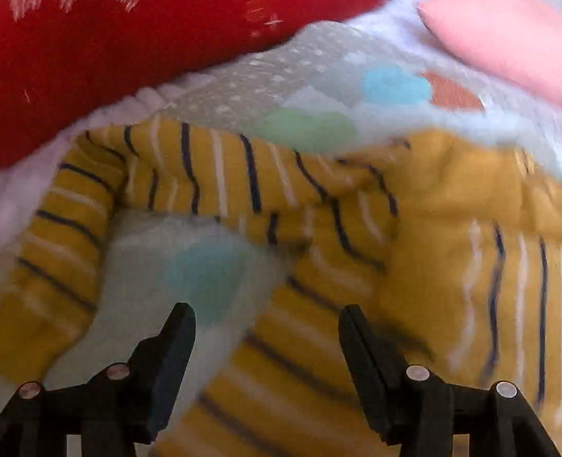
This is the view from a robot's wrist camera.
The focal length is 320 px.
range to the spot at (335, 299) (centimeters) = 20.0
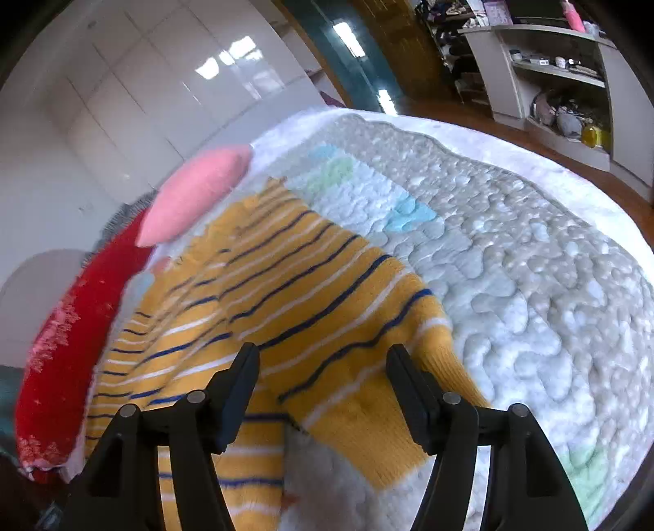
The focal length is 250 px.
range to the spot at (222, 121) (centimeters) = 186.7
